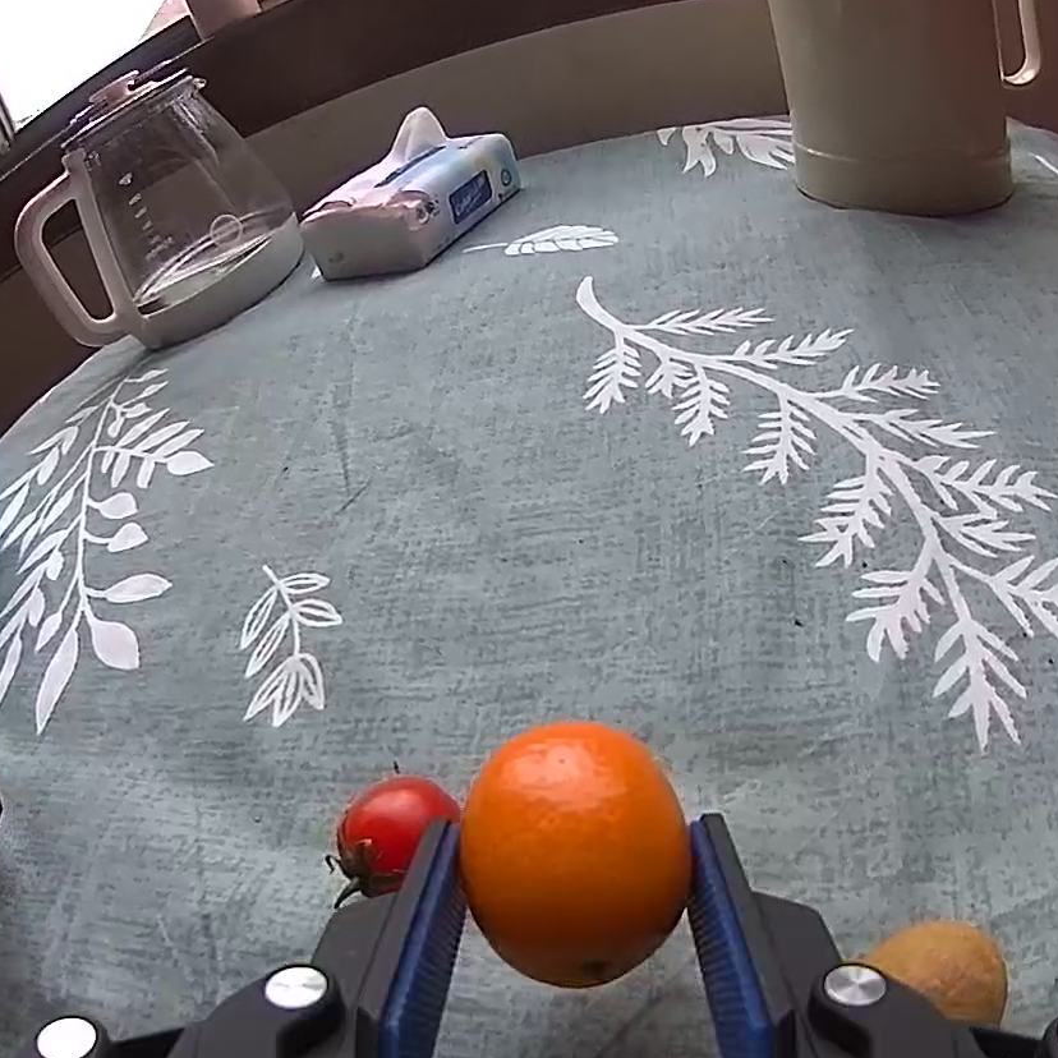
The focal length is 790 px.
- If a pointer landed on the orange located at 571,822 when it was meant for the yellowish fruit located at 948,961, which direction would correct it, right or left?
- Right
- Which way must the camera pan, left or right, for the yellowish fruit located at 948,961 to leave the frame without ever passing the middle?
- Left
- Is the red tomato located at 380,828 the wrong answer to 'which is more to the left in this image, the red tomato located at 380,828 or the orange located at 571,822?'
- No
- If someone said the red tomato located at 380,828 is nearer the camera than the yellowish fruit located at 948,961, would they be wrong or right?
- Wrong
